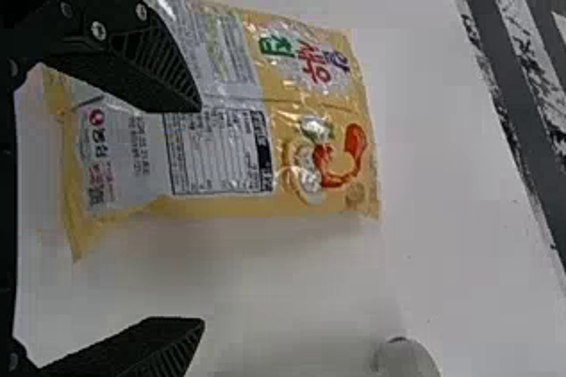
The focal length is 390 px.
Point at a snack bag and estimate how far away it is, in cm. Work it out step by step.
Position in the image: (270, 156)
Endpoints: (63, 137), (364, 95)
Apparent size = √((364 − 63)² + (137 − 95)²) = 304 px
True size ≈ 22.0 cm
Distance from the camera = focal length × true size ÷ apparent size = 390 × 22.0 ÷ 304 = 28.2 cm
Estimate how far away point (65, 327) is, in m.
0.22
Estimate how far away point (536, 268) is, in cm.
46.1
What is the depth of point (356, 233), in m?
0.35
